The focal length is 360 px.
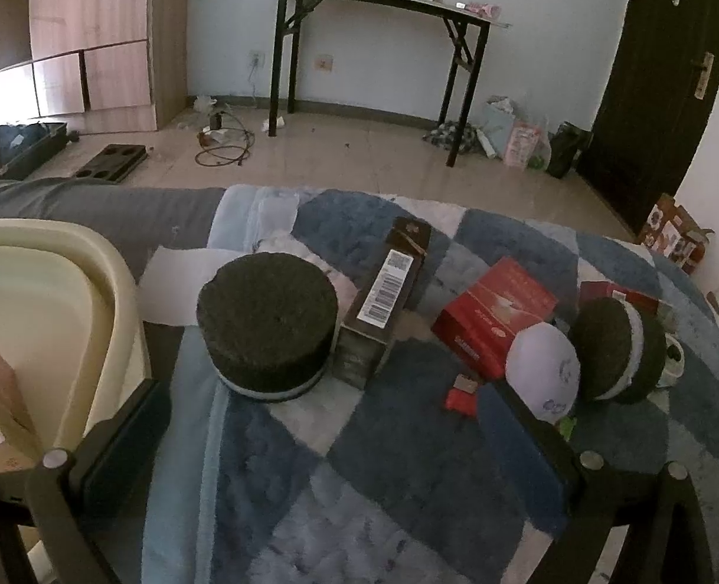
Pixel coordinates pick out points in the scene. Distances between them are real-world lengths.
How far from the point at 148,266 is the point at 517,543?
11.53 inches

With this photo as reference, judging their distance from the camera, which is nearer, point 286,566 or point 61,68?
point 286,566

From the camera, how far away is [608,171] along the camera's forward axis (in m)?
1.68

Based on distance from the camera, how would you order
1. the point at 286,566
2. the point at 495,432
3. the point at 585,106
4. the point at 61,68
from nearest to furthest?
the point at 495,432 < the point at 286,566 < the point at 61,68 < the point at 585,106

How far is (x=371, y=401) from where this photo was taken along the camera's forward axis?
200mm

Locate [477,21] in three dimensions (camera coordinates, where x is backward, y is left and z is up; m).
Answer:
(-1.069, -0.485, 1.018)

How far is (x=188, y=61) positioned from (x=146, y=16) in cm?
50.8

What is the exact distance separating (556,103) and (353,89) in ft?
3.88

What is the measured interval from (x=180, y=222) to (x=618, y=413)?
1.203 ft

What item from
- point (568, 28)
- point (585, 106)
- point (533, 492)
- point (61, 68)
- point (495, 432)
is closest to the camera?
point (533, 492)

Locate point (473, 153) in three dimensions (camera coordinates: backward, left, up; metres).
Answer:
(-1.756, -0.605, 0.713)

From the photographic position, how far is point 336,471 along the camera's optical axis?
0.17 meters

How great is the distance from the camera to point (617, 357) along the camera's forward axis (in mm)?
185

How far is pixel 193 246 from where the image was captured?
0.818ft

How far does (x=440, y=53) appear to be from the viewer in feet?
5.13

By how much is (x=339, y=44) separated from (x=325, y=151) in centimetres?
65.8

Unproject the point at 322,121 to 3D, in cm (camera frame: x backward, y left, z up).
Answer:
(-168.7, 17.0, 85.0)

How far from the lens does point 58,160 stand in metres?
1.11

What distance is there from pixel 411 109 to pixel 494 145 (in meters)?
0.49

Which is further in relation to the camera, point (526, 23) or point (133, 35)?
point (526, 23)

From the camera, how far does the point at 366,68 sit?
162.5 cm

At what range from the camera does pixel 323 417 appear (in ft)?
0.63

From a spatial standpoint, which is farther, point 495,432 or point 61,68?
point 61,68
